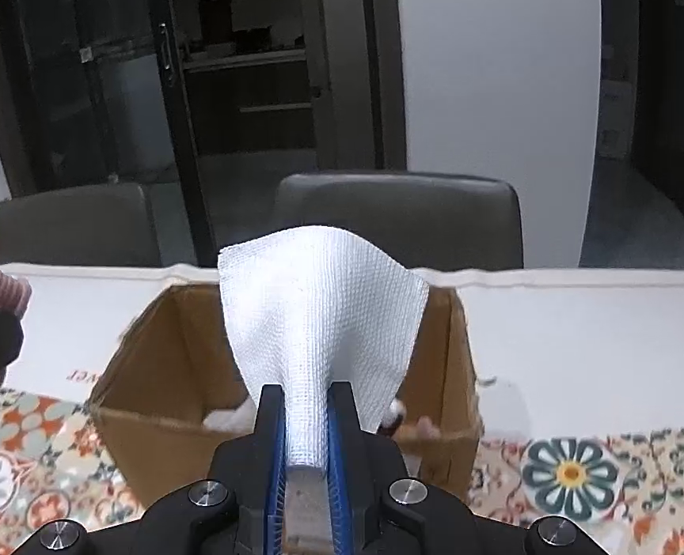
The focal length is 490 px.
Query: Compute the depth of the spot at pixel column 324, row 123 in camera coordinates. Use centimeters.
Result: 164.9 centimeters
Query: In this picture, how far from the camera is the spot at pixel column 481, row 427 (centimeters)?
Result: 24.0 centimeters
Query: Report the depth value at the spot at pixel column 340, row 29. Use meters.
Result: 1.405 meters
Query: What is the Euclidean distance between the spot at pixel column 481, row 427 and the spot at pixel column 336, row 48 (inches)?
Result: 57.7 inches
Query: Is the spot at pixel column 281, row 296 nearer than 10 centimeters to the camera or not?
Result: No
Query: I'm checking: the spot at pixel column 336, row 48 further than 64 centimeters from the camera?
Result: Yes
